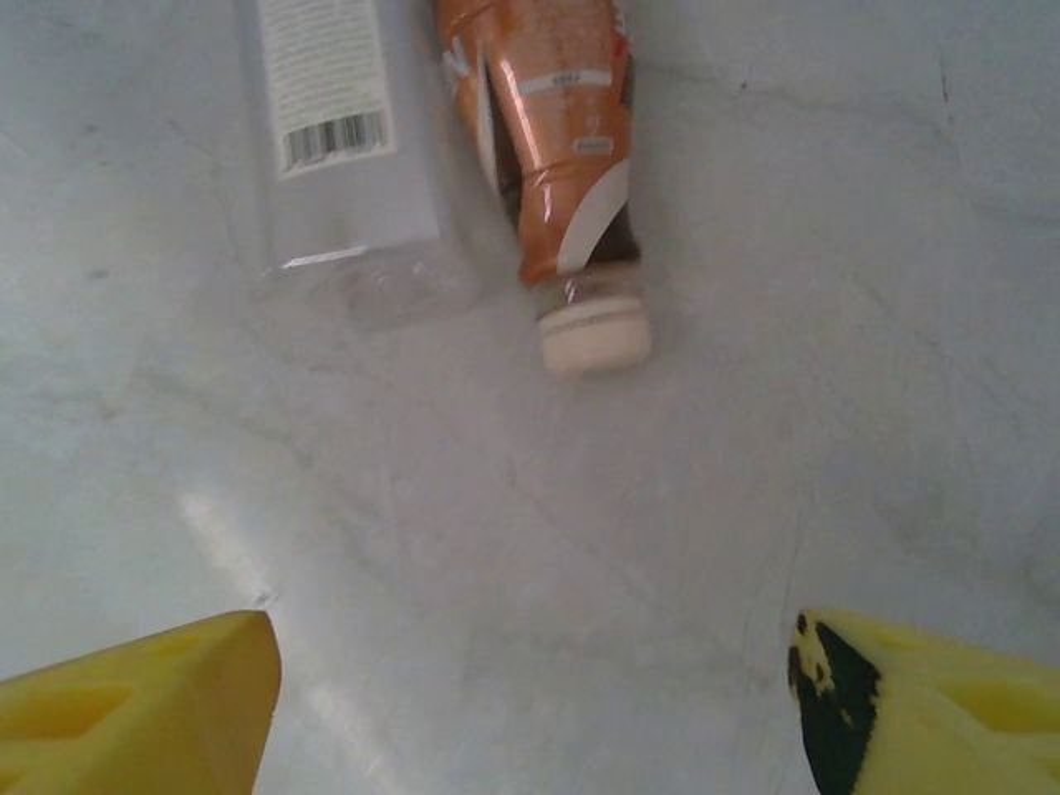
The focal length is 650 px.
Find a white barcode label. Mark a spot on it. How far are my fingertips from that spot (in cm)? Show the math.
Where the fingertips would meet: at (532, 645), depth: about 9.3 cm
White barcode label: at (328, 100), depth: about 17.4 cm
Forward = object depth - fingertip depth = 17.4 - 9.3 = 8.1 cm
Right of the fingertips: about -5.4 cm
Down from the fingertips: about -11.6 cm
Straight-line distance = sqrt(forward^2 + right^2 + down^2) = sqrt(8.1^2 + (-5.4)^2 + (-11.6)^2) = 15.1 cm
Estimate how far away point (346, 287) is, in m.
0.193
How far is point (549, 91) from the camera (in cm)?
17.6
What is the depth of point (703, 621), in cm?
19.6
